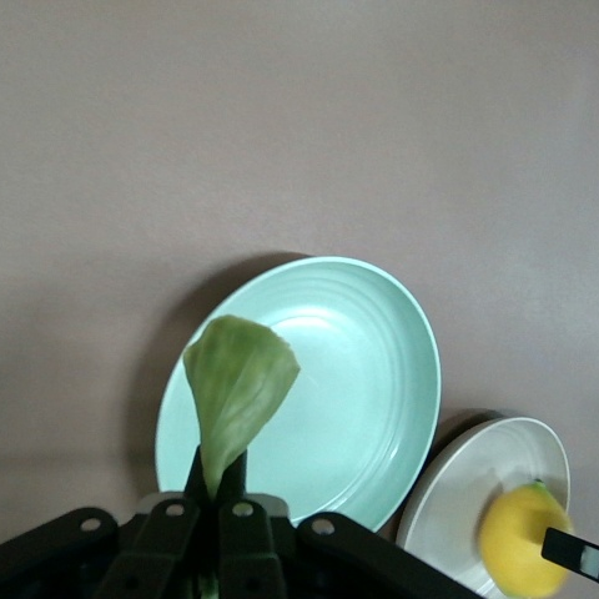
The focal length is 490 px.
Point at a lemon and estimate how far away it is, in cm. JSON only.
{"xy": [517, 521], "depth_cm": 38.3}
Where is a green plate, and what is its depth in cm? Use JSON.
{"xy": [342, 448], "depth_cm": 32.5}
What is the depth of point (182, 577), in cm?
9.8
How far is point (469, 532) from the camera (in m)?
0.408
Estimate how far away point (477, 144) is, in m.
0.349
